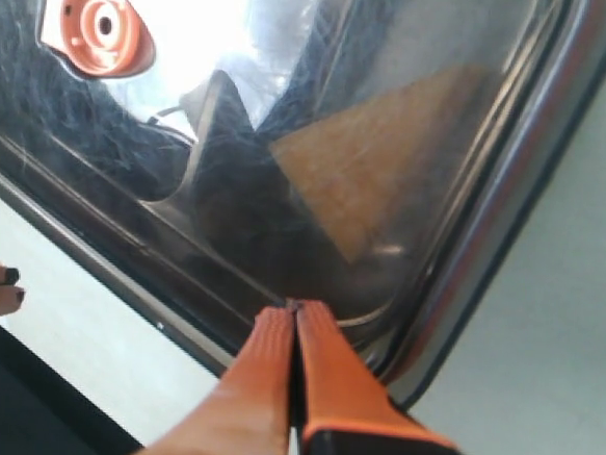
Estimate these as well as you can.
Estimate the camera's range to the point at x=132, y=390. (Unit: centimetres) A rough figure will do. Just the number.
31
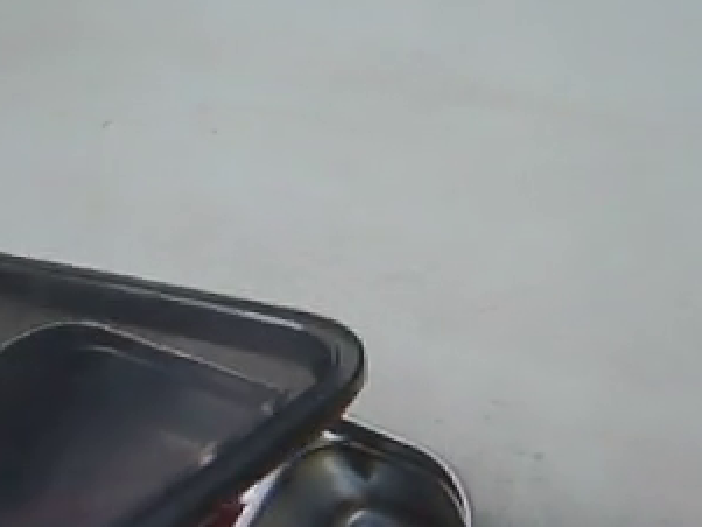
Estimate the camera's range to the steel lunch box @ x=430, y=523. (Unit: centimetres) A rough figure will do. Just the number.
43
